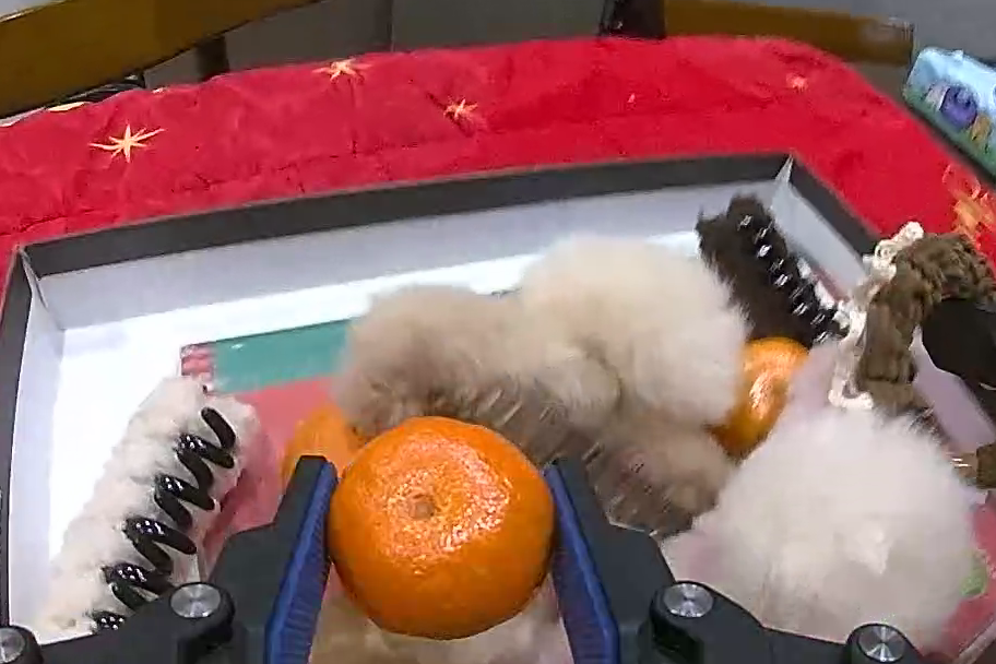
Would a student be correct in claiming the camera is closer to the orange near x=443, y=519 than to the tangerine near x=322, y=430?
Yes.
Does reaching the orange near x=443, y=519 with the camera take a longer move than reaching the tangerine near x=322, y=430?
No.
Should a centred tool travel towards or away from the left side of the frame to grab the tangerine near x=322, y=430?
Towards.
